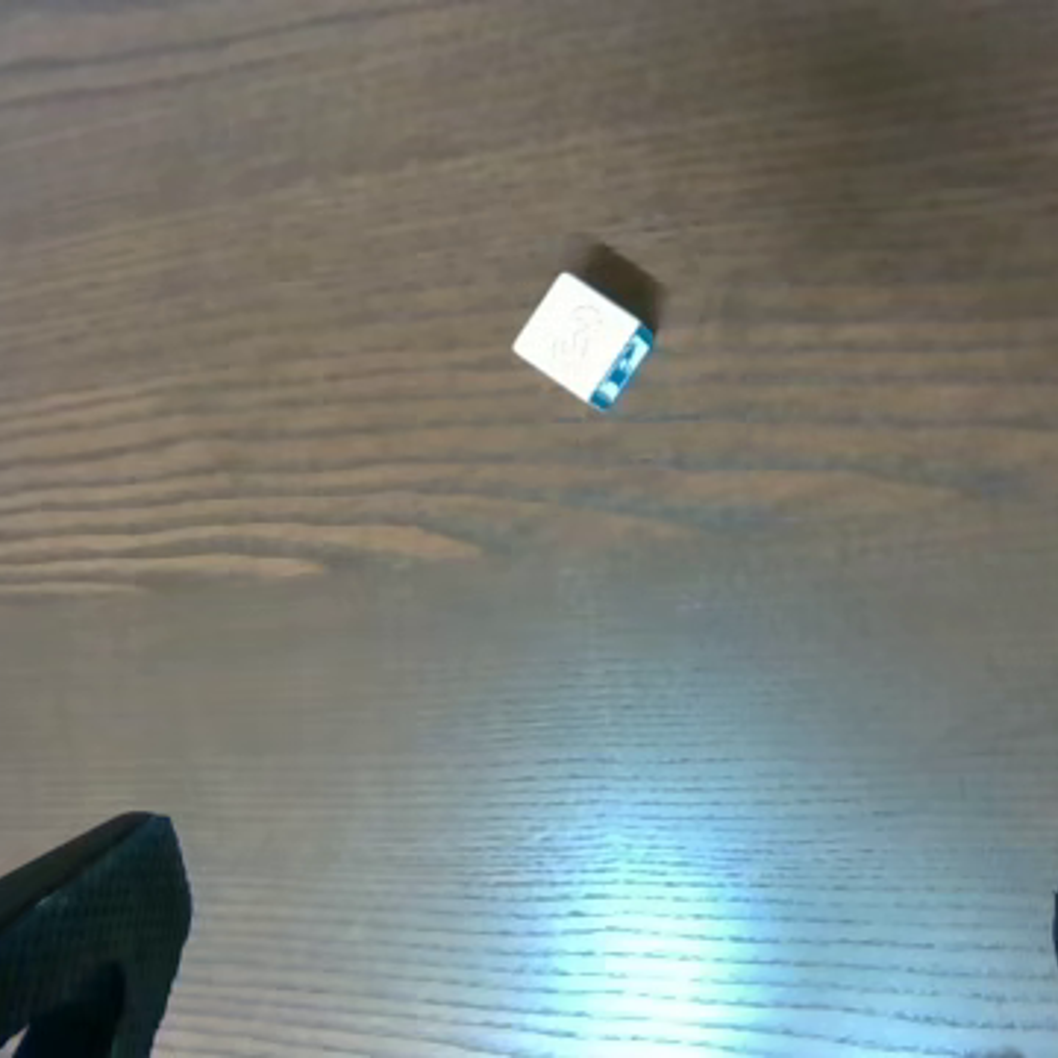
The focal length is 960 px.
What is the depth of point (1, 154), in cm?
38.0
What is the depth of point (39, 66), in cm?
37.6
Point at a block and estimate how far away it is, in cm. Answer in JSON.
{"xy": [583, 339], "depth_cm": 29.7}
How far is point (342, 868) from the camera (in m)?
0.347
